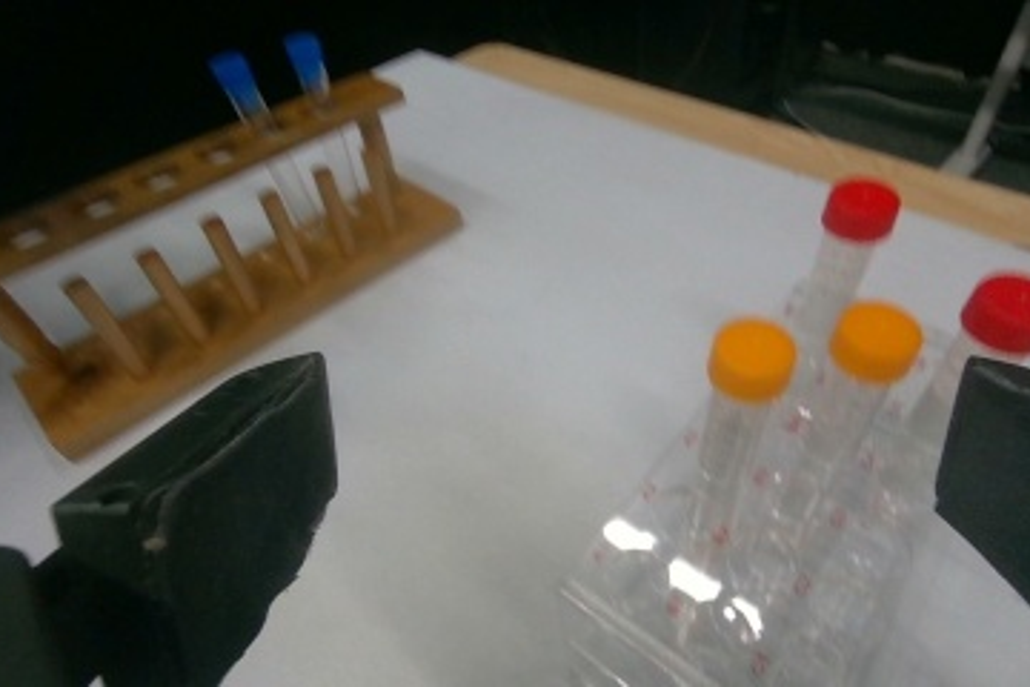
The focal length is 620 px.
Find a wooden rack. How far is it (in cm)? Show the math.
Position in the image: (92, 382)
Edge pixels: (16, 350), (381, 130)
Apparent span = sqrt((381 - 16)^2 + (350 - 130)^2) = 426 px
Actual span ≈ 21.3 cm
Depth = focal length * actual span / apparent span = 620 * 21.3 / 426 = 31.0 cm
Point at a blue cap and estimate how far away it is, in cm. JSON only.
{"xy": [304, 50], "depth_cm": 31.4}
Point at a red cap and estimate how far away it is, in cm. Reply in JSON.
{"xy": [1011, 319], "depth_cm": 15.1}
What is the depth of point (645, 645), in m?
0.16
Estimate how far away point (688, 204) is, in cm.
41.3
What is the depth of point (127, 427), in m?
0.30
